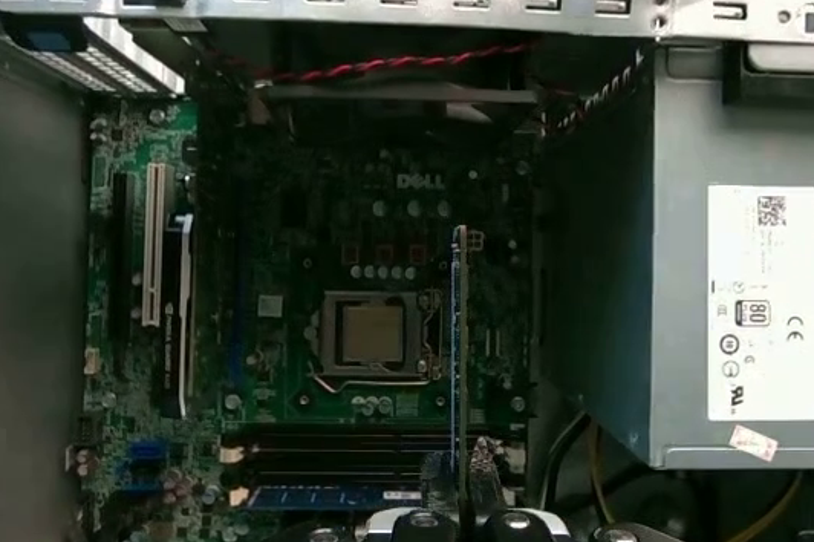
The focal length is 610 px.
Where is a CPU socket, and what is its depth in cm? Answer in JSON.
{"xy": [369, 328], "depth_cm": 33.1}
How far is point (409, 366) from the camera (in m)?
0.33
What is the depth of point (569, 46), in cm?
20.2
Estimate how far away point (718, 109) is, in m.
0.20
